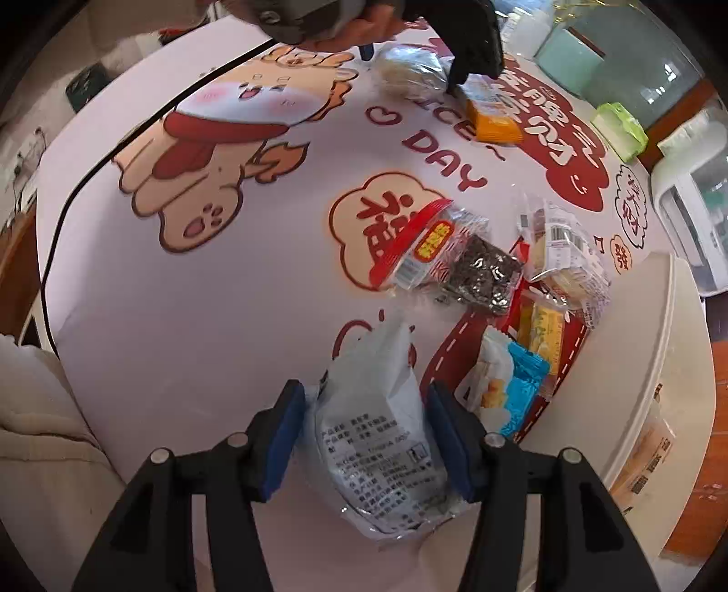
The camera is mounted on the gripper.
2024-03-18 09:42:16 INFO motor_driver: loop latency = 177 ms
Query: How far is the dark seed cake at pixel (487, 273) from where the picture was taken, in m? Answer in a sentence.
Result: The camera is 0.15 m from the dark seed cake at pixel (487, 273).
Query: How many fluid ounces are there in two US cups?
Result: 16 US fluid ounces
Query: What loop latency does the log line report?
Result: The reported loop latency is 177 ms.
Query: How much distance lies between the blue pack at pixel (510, 383) and the red-edged pack at pixel (422, 246), point to point, in m? Tell me briefly.
Result: Somewhere around 0.09 m.
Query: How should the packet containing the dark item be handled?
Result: It should be grasped gently by its wrapper so that the contents are not crushed.
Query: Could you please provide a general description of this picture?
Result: The picture shows a gripper at a pale pink table decorated with cartoon artwork and red lettering, with several small wrapped packages and a cream-coloured container on it, and a second gripper at the top.
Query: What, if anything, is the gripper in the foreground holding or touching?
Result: The gripper has a white packet with dark printed text between its jaws.
